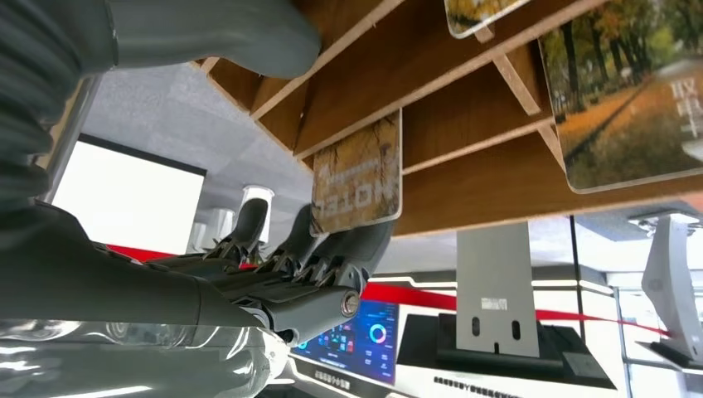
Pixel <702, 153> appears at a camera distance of 7.1 cm.
